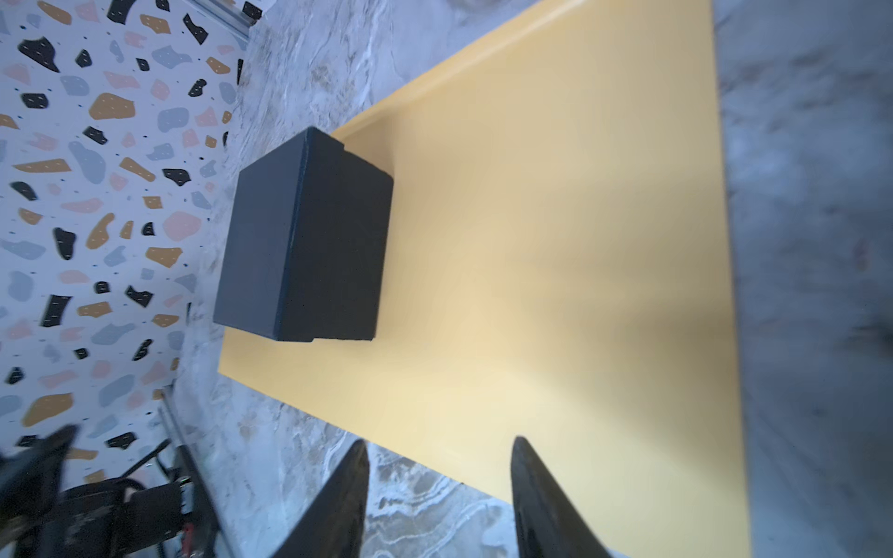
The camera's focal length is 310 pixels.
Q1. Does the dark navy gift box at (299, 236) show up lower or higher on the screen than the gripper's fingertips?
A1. Higher.

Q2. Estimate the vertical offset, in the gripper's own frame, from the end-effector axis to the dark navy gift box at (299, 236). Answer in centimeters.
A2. Up by 2.1 cm.

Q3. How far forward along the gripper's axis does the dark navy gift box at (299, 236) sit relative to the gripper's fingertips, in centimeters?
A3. 12.3 cm.

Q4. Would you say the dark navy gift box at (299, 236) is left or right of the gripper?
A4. Left.

